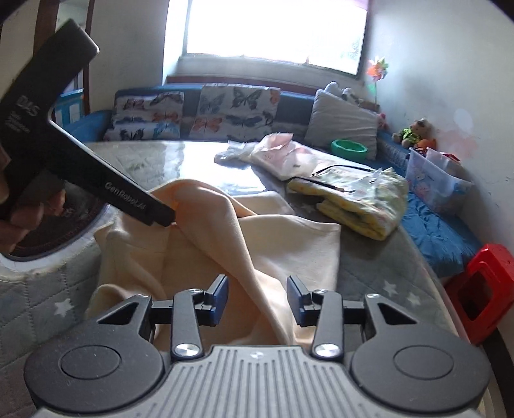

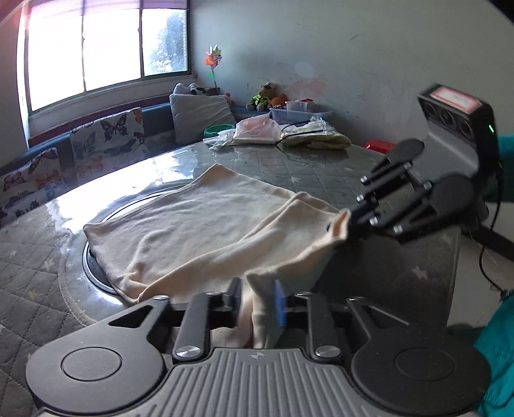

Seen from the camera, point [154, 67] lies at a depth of 2.19 m.
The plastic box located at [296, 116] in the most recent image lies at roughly 1.63 m from the camera.
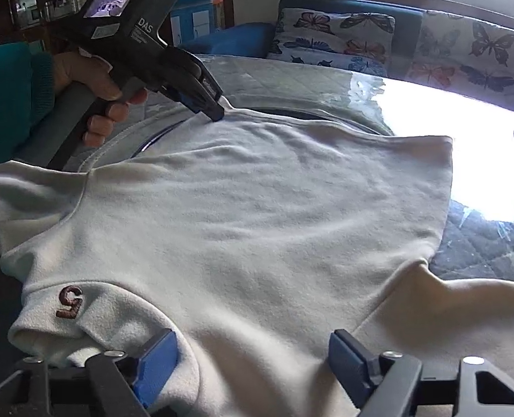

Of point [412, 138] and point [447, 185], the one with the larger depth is point [412, 138].
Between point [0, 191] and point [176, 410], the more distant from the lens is point [0, 191].
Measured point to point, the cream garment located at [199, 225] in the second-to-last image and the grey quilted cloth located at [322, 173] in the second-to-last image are 0.27 m apart.
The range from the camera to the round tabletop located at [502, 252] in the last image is 0.22 m.
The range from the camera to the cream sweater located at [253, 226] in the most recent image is 0.25 m.
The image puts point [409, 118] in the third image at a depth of 0.42 m.
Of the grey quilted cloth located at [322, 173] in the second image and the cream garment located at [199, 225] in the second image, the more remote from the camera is the grey quilted cloth.
